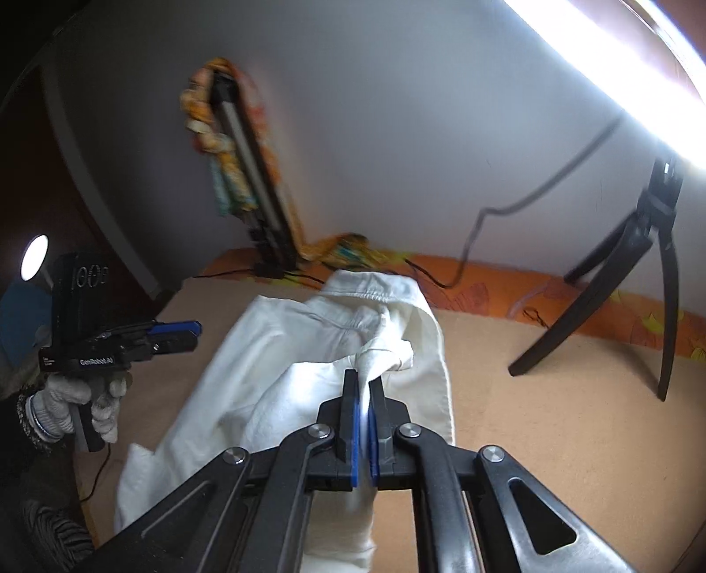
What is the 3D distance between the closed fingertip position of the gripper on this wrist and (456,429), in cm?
10.8

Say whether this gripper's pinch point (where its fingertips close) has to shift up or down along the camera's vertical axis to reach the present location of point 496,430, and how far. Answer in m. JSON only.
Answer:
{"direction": "down", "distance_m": 0.059}

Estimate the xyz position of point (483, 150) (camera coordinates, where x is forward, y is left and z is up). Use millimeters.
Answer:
(177, -101, 126)

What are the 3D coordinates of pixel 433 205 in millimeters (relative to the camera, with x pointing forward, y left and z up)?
(247, -74, 98)

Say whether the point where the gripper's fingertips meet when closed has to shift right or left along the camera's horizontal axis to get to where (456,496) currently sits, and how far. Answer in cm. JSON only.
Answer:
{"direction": "right", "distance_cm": 2.1}

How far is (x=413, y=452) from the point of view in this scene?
67 mm

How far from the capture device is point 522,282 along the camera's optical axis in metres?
0.26

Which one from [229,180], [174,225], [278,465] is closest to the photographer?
[278,465]

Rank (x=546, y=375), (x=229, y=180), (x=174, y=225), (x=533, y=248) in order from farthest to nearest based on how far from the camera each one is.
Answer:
(x=174, y=225) → (x=229, y=180) → (x=533, y=248) → (x=546, y=375)

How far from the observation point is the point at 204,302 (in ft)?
1.36

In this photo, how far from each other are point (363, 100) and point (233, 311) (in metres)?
0.32

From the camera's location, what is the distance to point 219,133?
252 mm

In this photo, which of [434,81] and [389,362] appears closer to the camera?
[389,362]

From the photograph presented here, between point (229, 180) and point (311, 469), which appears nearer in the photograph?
point (311, 469)

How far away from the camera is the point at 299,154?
0.27 metres

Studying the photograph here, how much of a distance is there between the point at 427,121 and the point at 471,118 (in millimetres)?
37

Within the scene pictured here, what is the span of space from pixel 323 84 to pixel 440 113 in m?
0.11

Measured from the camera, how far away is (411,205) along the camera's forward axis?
261mm

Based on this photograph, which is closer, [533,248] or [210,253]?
[533,248]

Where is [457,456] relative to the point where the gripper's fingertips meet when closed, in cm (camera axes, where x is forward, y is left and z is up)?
(-6.5, -2.7, -0.6)

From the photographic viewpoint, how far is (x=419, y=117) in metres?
0.18

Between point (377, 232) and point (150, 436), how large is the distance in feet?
1.32

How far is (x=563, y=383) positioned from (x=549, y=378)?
1.5cm

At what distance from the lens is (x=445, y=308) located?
26.4 centimetres

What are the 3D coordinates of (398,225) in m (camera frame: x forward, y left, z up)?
(0.290, -0.044, 0.089)

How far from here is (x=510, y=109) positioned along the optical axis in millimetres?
138

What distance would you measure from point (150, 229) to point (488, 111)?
108.4 cm
